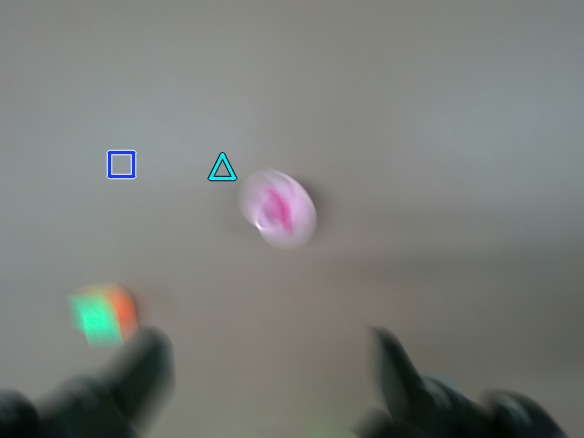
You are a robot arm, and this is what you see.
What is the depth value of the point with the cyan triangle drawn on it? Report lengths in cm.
60.6
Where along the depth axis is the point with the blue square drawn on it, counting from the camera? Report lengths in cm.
60.5
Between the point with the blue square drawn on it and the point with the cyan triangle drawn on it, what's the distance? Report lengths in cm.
17.3
